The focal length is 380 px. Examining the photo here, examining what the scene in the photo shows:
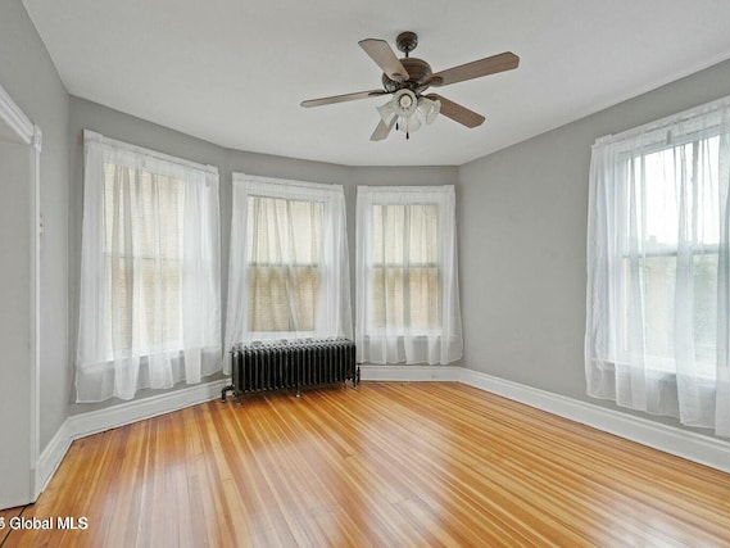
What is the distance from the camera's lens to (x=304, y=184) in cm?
461

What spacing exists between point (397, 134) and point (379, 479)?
309cm

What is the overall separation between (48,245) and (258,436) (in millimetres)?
2078

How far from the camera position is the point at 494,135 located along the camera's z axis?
154 inches

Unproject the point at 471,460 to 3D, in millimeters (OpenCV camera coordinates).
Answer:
(768, 1341, 2697)

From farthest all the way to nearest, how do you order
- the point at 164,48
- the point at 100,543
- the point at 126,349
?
1. the point at 126,349
2. the point at 164,48
3. the point at 100,543

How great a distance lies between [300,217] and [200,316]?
1.64 m

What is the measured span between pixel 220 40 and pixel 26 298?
191 cm

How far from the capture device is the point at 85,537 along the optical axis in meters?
1.90

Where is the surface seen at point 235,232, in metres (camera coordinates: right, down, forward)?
(-1.45, -0.46, 4.22)

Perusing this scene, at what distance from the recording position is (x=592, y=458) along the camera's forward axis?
8.96ft

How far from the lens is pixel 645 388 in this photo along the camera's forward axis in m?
2.90

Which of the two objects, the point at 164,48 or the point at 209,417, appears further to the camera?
the point at 209,417

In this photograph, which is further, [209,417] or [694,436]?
[209,417]

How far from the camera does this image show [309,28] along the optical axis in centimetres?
221

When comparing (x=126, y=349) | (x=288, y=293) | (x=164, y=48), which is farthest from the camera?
(x=288, y=293)

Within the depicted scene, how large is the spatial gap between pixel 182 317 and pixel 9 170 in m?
1.89

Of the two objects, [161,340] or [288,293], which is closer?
[161,340]

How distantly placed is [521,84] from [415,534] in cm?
307

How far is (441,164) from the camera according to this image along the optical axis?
16.1ft

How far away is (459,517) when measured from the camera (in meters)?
2.03

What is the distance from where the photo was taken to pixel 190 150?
3.90 metres

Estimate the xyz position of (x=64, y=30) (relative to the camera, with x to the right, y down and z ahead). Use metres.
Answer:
(-1.79, -1.46, 2.26)
